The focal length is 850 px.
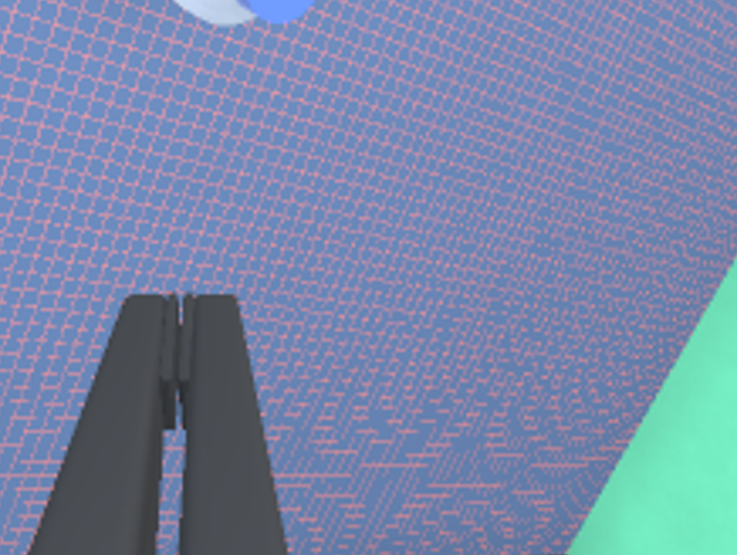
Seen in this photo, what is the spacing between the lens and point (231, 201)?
0.48 metres

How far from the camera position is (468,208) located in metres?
0.59

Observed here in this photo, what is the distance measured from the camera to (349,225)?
54.0 cm

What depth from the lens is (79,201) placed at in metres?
0.42

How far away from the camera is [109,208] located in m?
0.44

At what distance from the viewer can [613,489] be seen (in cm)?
89.1
